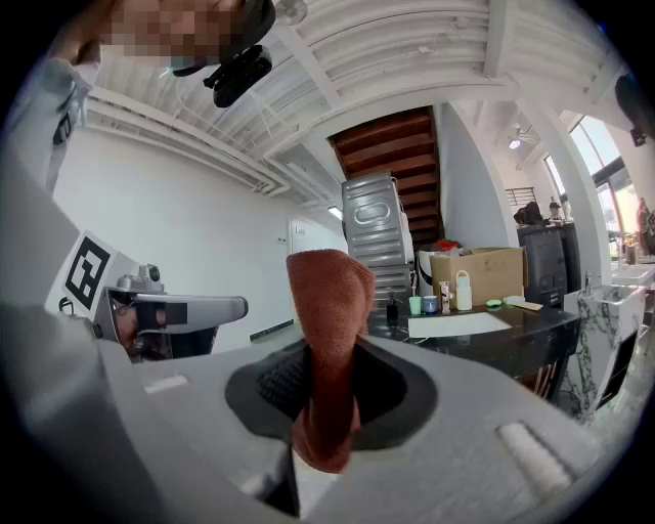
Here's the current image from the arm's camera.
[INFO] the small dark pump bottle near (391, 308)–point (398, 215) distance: 0.8 metres
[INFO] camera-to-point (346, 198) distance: 1.4 metres
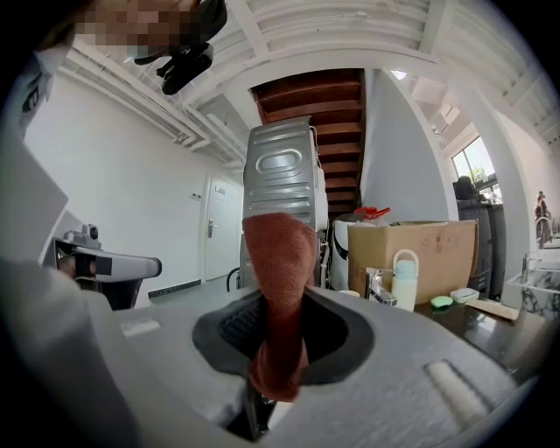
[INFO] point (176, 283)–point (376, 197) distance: 3.1 metres
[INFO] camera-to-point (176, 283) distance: 1.5 metres
